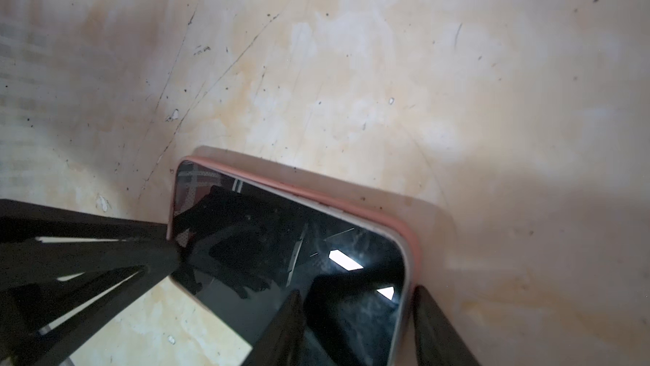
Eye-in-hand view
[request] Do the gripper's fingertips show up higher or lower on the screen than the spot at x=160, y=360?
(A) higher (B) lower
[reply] (A)
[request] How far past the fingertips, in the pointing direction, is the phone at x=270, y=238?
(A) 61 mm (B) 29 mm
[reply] (B)
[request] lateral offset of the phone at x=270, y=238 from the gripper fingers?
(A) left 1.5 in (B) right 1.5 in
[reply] (A)
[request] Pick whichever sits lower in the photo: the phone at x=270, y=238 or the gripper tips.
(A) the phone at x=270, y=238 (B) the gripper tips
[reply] (B)
